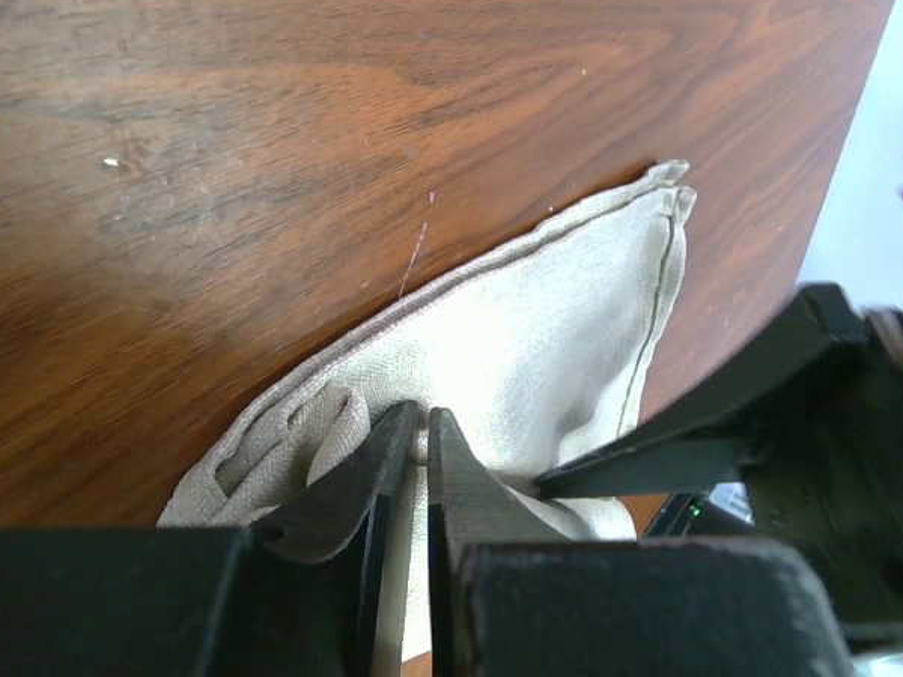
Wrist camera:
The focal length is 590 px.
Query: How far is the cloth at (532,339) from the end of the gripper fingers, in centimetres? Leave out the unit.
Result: 5
